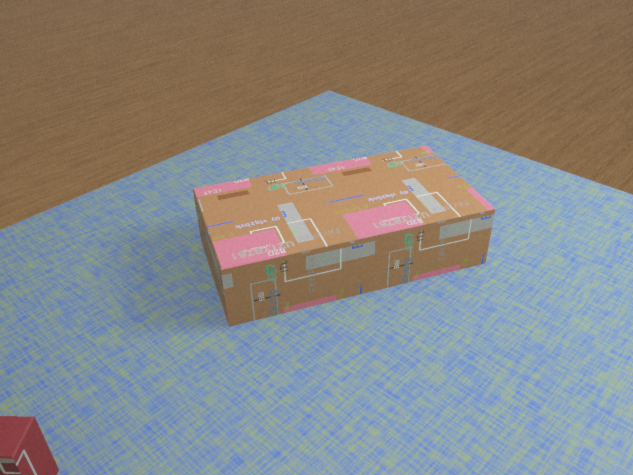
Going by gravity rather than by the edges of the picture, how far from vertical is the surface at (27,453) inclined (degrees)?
0
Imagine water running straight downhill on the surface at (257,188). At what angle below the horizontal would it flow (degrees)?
0
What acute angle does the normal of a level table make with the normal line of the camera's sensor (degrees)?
54
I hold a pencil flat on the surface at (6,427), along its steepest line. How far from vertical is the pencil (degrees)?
90
